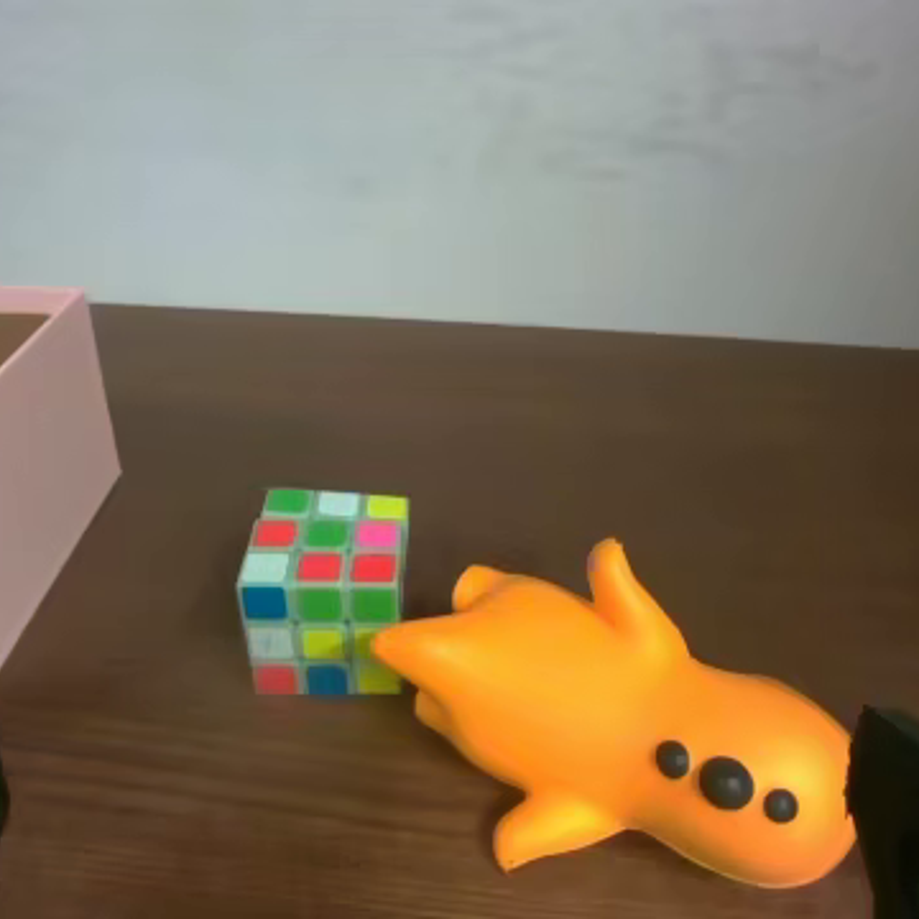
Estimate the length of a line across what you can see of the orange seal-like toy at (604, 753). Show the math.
Actual size ~ 8.8 cm
Edges: (508, 871), (687, 652)
Size in the image = sqrt((687 - 508)**2 + (871 - 652)**2) = 283 px
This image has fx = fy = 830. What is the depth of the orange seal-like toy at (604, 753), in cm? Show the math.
Distance = focal length * actual size / size in the image = 830 * 8.8 / 283 = 25.8 cm
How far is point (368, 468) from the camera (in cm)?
45.0
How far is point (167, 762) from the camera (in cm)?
29.0
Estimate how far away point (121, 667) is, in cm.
32.6
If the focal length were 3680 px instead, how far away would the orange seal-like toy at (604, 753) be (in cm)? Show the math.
Distance = focal length * actual size / size in the image = 3680 * 8.8 / 283 = 114.4 cm
